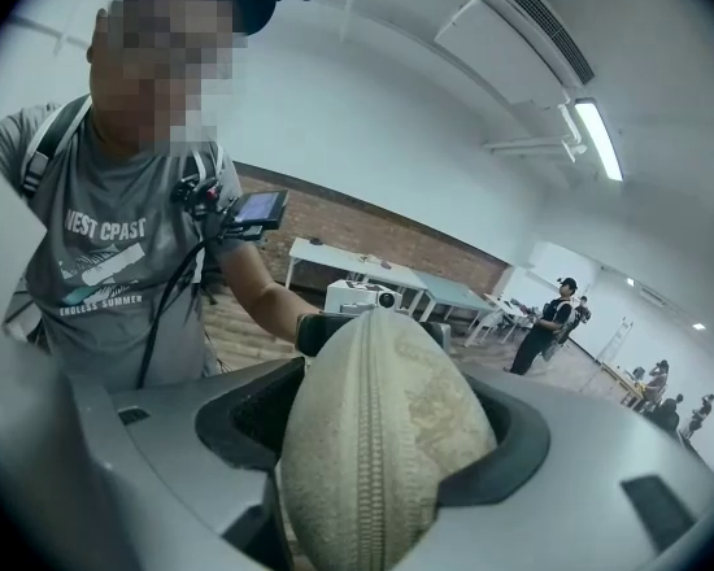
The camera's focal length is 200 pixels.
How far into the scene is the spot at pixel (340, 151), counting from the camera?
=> I'd estimate 2061 mm.
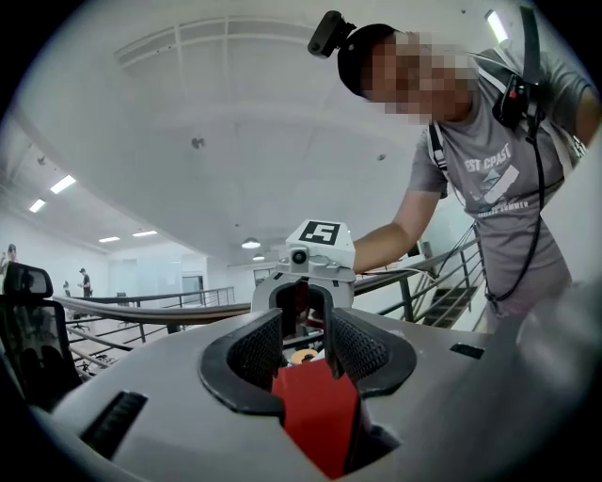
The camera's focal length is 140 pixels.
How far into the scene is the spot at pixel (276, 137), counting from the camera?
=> I'd estimate 2556 mm.
